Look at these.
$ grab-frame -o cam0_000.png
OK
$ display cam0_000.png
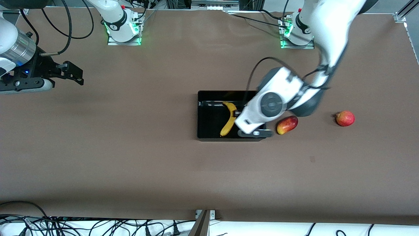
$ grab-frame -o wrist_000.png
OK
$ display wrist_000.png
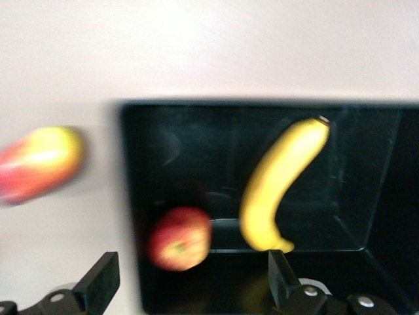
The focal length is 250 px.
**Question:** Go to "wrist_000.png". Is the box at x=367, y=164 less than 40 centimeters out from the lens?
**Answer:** yes

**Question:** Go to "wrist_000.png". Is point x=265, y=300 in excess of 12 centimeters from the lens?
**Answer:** yes

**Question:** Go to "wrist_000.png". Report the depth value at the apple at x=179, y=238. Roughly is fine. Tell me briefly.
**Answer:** Depth: 30 centimeters.

